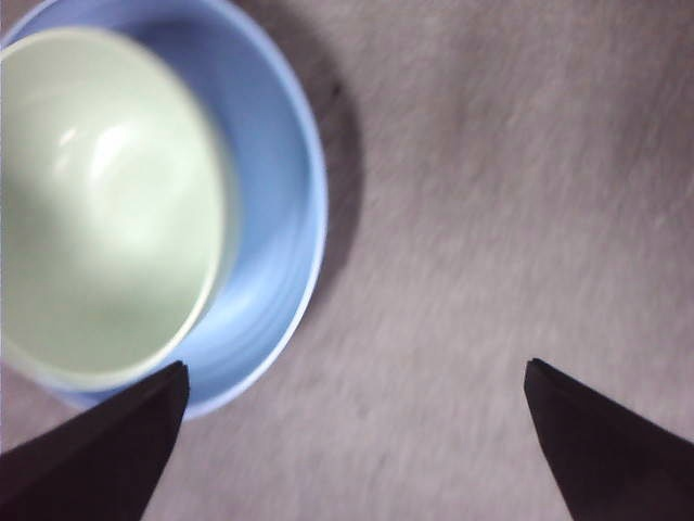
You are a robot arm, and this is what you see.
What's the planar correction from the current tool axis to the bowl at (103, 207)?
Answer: Left 13.1 cm, then up 0.5 cm.
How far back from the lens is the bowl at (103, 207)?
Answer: About 25.4 cm.
